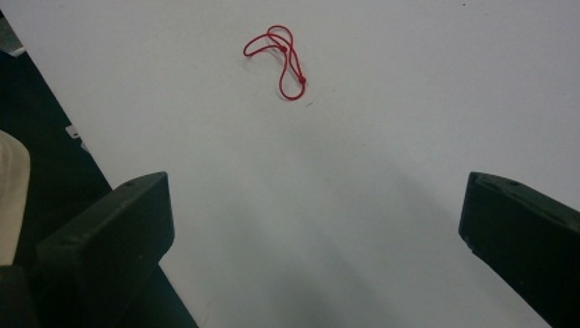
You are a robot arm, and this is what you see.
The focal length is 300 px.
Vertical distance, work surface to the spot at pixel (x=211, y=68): 0.000 m.
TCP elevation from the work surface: 0.045 m.
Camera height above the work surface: 0.149 m.
